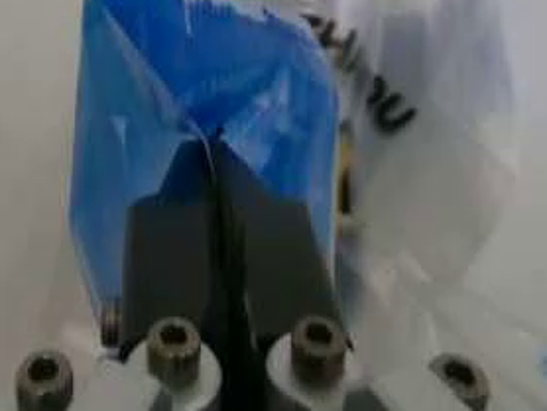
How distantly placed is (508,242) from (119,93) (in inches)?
17.54

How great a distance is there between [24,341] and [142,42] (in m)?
0.27

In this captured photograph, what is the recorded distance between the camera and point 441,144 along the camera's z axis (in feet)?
1.38

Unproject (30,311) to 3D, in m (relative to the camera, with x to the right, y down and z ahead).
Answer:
(-0.136, 0.046, 0.345)

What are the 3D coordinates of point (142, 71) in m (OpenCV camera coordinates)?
(-0.025, -0.019, 0.119)

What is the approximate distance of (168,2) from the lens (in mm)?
121

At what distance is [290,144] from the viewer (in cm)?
13.8

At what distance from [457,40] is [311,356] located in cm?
34.3

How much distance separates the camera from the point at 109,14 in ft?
0.38

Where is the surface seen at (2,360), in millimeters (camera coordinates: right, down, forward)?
(-154, 67, 346)

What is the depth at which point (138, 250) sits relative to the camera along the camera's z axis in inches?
4.02

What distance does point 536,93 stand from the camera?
1.558 ft

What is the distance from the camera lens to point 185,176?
120 millimetres

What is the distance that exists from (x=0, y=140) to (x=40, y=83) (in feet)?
0.10

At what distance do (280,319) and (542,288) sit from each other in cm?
50.7

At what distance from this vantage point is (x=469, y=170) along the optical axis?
0.43 m

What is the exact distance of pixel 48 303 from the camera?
0.35m
